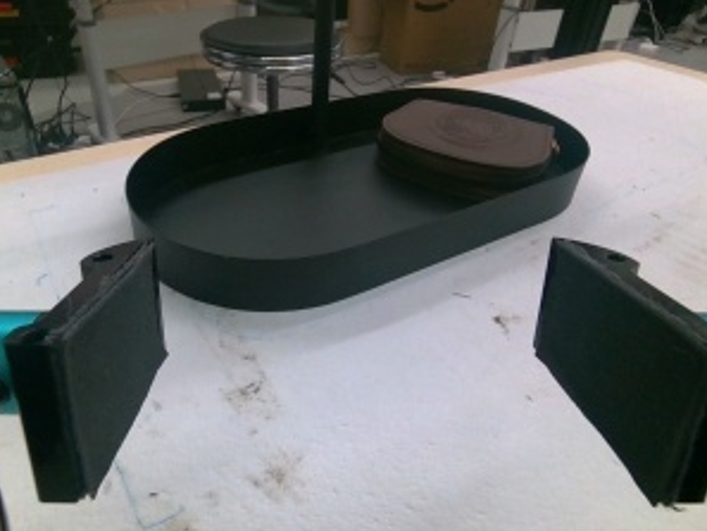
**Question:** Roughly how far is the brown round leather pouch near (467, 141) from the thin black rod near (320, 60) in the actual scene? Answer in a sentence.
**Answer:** The segment joining the brown round leather pouch near (467, 141) and the thin black rod near (320, 60) has a length of 10.8 cm.

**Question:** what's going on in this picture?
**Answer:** a robot gripper's two black fingers are open in front of a dark oval tray with a brown pouch in it, on a white tabletop in a cluttered room.

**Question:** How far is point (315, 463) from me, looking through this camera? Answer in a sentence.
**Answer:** Seen from the camera, point (315, 463) lies at a depth of 17.7 cm.

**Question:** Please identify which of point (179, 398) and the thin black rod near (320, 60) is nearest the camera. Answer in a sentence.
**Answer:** Of point (179, 398) and the thin black rod near (320, 60), the camera is closer to point (179, 398).

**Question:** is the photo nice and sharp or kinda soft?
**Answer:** it's a bit soft and grainy, with fairly dull indoor lighting.

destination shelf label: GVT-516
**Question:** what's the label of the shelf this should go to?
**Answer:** GVT-516

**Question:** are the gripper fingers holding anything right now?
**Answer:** no, there's nothing between them.

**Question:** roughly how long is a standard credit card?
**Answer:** about 8.6 cm

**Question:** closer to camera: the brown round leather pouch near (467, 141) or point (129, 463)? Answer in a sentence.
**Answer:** Between the brown round leather pouch near (467, 141) and point (129, 463), the one more in the foreground is point (129, 463).

